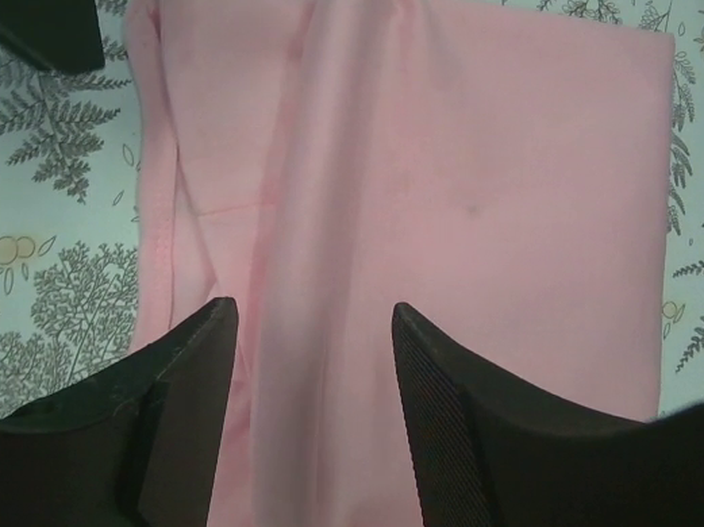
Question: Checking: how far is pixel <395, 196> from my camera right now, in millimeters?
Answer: 206

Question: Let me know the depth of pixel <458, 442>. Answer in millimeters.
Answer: 81

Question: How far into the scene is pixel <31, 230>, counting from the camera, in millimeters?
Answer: 198

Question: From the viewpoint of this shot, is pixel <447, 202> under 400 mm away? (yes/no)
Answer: Yes

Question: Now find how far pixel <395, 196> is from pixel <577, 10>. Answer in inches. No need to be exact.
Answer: 5

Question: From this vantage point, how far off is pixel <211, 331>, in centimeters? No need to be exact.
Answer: 12

